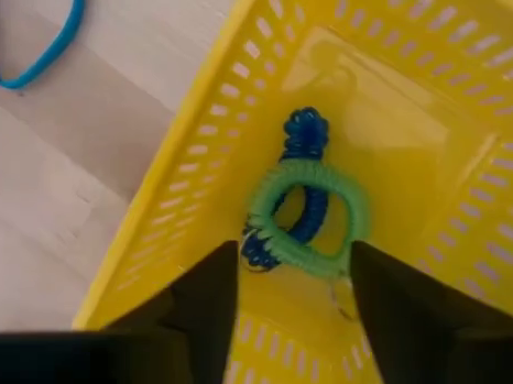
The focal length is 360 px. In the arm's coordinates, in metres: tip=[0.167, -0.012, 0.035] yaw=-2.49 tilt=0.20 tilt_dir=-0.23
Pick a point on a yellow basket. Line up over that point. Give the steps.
Yellow basket: at (460, 87)
Going straight down, the gripper lands at: (303, 222)
Gap right in the image ≈ 0.056 m
Gap up in the image ≈ 0.053 m
Image right, in the arm's axes = (cos(yaw), sin(yaw)) = (cos(-2.49), sin(-2.49)) = (-0.795, -0.606)
Image up, in the arm's axes = (-sin(yaw), cos(yaw)) = (0.606, -0.795)
Move = gap right × image right + gap up × image up = 0.056 × (-0.795, -0.606) + 0.053 × (0.606, -0.795) = (-0.012, -0.076) m
Goal = tip + move = (0.167, -0.012) + (-0.012, -0.076) = (0.155, -0.088) m
Length of the move = √((-0.012)² + (-0.076)²) = 0.077 m
Lined up before moving (within 0.02 m)? 0.077 ≥ 0.02, so no
